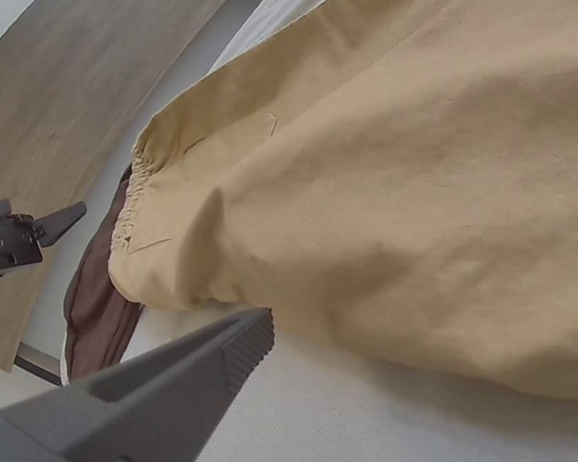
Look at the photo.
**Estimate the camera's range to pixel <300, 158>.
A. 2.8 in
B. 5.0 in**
B

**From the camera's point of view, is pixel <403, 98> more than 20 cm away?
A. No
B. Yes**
A

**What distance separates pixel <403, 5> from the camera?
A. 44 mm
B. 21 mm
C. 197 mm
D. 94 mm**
C

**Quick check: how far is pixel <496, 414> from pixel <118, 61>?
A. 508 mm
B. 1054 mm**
B

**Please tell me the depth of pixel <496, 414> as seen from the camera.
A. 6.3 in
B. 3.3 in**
B

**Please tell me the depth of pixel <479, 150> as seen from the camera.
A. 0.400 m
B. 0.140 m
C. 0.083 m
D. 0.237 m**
C

